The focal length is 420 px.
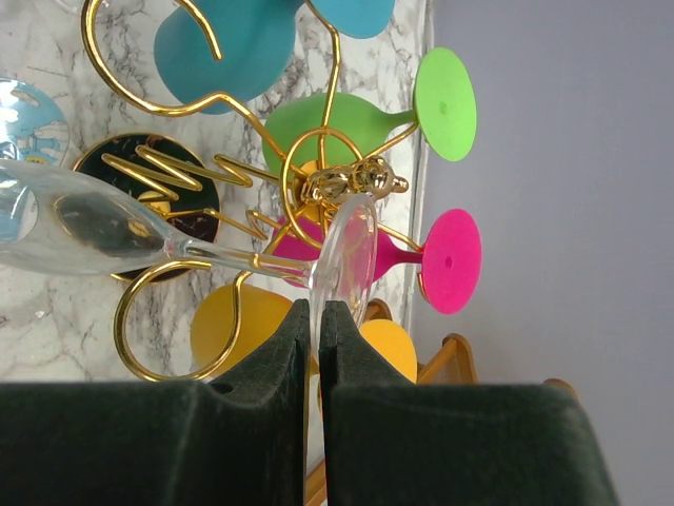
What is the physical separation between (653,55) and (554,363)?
0.450 m

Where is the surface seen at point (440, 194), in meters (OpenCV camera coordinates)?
(0.191, -0.113, 0.777)

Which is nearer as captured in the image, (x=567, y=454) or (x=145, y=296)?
(x=567, y=454)

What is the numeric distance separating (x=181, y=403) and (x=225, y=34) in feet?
0.850

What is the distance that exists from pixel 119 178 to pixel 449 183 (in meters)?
0.560

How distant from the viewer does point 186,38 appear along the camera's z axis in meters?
0.248

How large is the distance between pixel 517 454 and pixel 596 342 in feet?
2.161

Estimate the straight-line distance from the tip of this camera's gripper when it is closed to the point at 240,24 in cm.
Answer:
19.1

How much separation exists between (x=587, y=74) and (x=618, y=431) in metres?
0.513

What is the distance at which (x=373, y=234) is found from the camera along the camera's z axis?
181mm

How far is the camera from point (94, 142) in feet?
1.316

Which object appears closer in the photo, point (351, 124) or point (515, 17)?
point (351, 124)

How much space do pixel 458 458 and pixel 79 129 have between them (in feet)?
1.522

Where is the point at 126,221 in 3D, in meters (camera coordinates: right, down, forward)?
(-0.094, -0.015, 0.183)

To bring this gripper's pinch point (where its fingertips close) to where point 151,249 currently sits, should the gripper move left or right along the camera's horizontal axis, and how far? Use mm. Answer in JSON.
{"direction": "left", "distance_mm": 77}

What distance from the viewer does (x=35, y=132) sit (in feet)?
1.201

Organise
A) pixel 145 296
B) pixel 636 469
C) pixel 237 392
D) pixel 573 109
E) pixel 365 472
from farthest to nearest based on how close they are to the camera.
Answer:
pixel 573 109, pixel 636 469, pixel 145 296, pixel 237 392, pixel 365 472

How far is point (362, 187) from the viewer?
0.668ft

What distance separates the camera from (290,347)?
97 millimetres

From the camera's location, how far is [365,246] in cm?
17.7

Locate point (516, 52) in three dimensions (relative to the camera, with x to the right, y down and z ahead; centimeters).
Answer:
(30.1, -34.4, 69.7)

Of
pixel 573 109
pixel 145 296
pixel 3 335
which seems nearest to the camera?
pixel 3 335

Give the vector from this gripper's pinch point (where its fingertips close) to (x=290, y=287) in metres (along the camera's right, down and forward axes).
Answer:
(-0.061, 0.027, 0.431)

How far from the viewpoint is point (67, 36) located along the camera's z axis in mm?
383

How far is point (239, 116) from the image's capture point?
51.1cm

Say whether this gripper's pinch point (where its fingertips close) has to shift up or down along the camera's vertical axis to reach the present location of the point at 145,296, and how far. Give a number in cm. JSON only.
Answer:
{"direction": "down", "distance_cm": 2.6}
